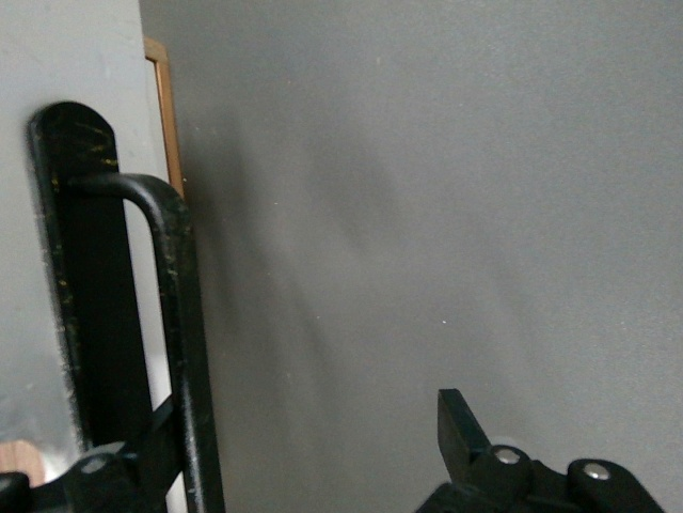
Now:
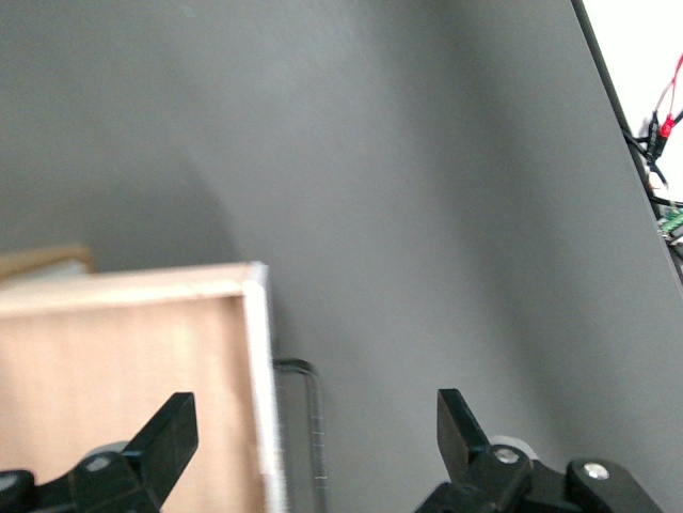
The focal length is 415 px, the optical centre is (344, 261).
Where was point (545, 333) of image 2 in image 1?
out of view
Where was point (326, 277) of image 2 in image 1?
[567, 116]
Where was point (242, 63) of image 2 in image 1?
out of view
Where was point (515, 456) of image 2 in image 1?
on the gripper
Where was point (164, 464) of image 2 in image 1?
on the gripper
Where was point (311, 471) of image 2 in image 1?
hidden
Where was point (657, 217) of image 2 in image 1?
out of view
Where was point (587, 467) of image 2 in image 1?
on the gripper
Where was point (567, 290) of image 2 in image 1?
out of view
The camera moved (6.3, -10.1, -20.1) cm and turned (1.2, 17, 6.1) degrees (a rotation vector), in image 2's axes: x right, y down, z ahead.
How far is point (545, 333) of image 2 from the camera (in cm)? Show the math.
Same point in image 1: out of view, so can't triangulate
Depth by eye ≈ 47.9 cm
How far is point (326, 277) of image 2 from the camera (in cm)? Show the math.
Same point in image 1: (567, 116)
Lens distortion: small
Without the rotation = (567, 116) rotated by (-1.2, -17, -6.1) degrees = (412, 125)
Shift in y = 125 − 277 = -152 px
Pixels from centre = 125 − 261 = -136 px
Depth = (focal length × move down − pixels from centre × move ahead) ÷ shift = (415 × (-10.1) − (-136) × (-20.1)) ÷ (-152) = (-4191.5 − 2733.6) ÷ (-152) = -6925.1 ÷ (-152) = 45.6 cm
